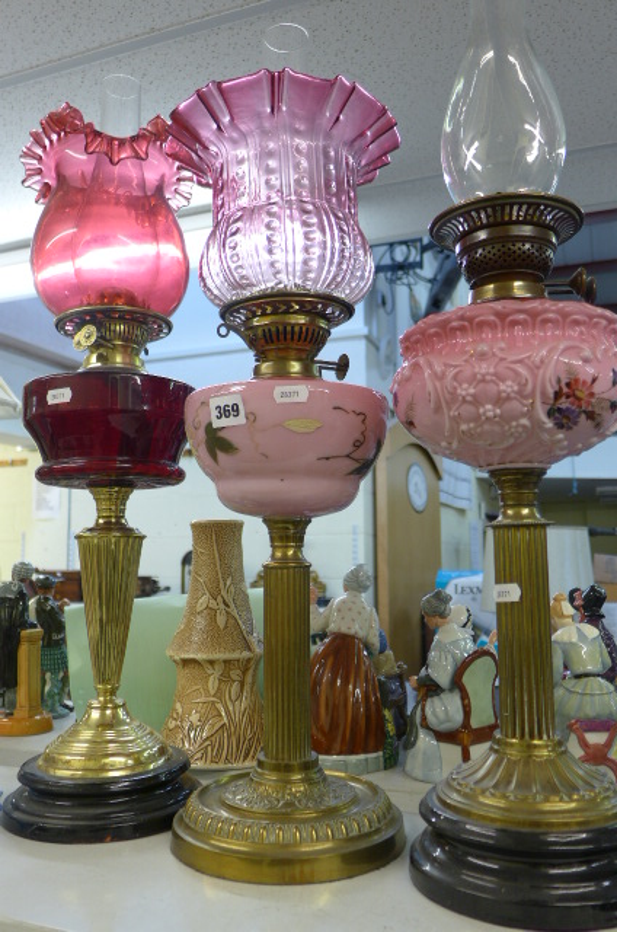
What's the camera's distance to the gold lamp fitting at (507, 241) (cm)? around 80.0 cm
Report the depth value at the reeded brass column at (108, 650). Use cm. around 98.1 cm
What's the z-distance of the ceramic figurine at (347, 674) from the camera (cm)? around 105.7 cm
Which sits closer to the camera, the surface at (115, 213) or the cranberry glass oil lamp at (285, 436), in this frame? the cranberry glass oil lamp at (285, 436)
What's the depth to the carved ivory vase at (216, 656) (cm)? around 105.8 cm
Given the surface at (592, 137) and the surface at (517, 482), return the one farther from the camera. the surface at (592, 137)
